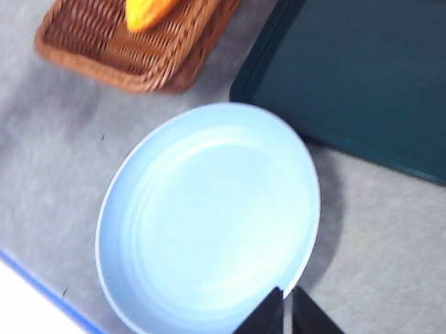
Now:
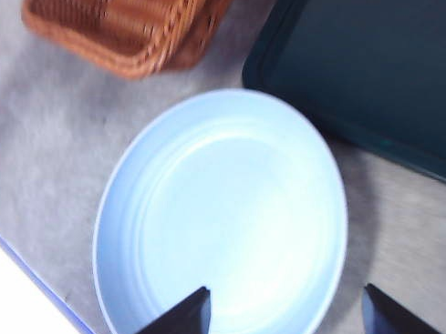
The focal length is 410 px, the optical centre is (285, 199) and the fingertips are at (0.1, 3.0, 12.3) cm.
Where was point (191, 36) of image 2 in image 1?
[187, 63]
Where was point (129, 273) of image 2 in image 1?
[128, 262]
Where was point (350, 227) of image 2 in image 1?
[322, 209]
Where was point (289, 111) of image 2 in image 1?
[272, 119]
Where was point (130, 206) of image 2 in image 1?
[129, 206]
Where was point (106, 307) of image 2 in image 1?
[109, 292]
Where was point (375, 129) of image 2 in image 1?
[339, 132]
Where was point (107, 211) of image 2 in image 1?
[107, 212]
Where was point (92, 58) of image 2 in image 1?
[101, 78]
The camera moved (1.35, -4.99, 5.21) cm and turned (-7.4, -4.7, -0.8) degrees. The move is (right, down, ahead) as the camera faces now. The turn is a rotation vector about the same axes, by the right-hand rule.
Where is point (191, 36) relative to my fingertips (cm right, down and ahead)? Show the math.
In image 1: (187, 63)
Lens distortion: small
Corrected for the turn = (187, 63) rotated by (7.4, 4.7, 0.8) degrees = (220, 3)
Parallax in y = 3 - 36 = -33 px
Pixels from centre = 3 - 199 = -196 px
Depth = (focal length * move down - pixels from centre * move ahead) / parallax = (410 * (-4.99) - (-196) * 5.21) / (-33) = (-2045.9 - (-1021.16)) / (-33) = -1024.74 / (-33) = 31.1 cm
Right of the camera = (x - centre x) * depth / focal length = (191 - 285) * 31.1 / 410 = -7.1 cm
Down from the camera = (y - centre y) * depth / focal length = (36 - 199) * 31.1 / 410 = -12.4 cm
From the fingertips = (right, down, depth) - fingertips = (-7.1, -12.4, 31.1) - (0.1, 3.0, 12.3) = (-7.2, -15.4, 18.8) cm
Would the fingertips close on that exact spot? no
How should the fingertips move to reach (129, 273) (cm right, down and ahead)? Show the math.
In image 1: (128, 262)
Lens distortion: small
Corrected for the turn = (128, 262) rotated by (7.4, 4.7, 0.8) degrees = (167, 206)
Parallax in y = 206 - 273 = -67 px
Pixels from centre = 206 - 199 = 7 px
Depth = (focal length * move down - pixels from centre * move ahead) / parallax = (410 * (-4.99) - 7 * 5.21) / (-67) = (-2045.9 - 36.47) / (-67) = -2082.37 / (-67) = 31.1 cm
Right of the camera = (x - centre x) * depth / focal length = (129 - 285) * 31.1 / 410 = -11.8 cm
Down from the camera = (y - centre y) * depth / focal length = (273 - 199) * 31.1 / 410 = 5.6 cm
From the fingertips = (right, down, depth) - fingertips = (-11.8, 5.6, 31.1) - (0.1, 3.0, 12.3) = (-11.9, 2.6, 18.8) cm
Would the fingertips close on that exact spot? no
